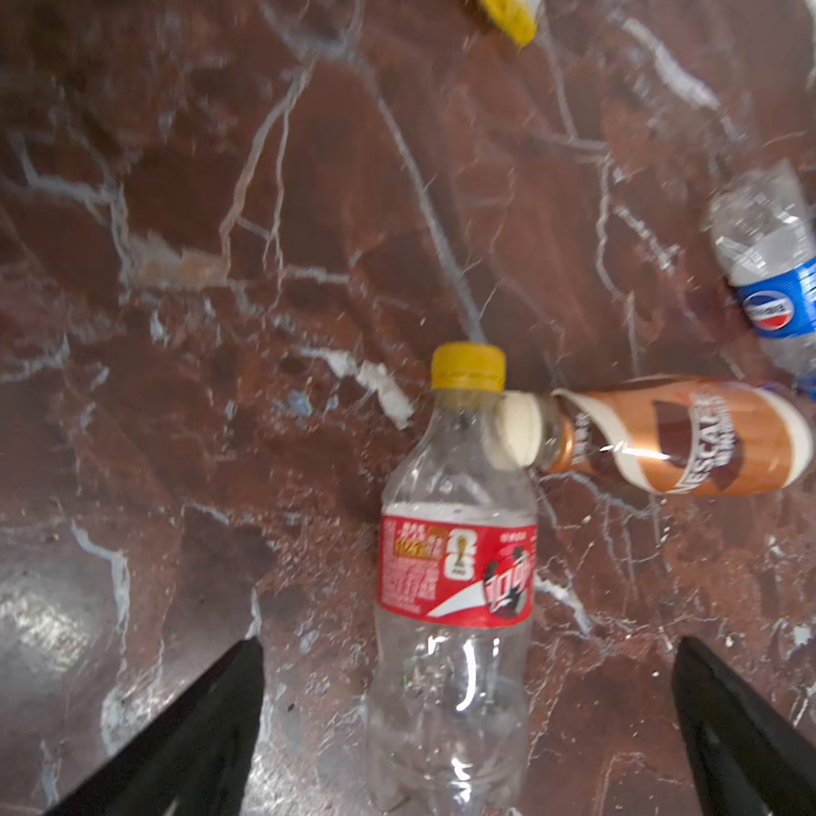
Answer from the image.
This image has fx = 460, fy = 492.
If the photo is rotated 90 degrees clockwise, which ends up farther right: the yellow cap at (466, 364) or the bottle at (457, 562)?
The yellow cap.
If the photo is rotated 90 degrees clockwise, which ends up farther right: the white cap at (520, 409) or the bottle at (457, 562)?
The white cap.
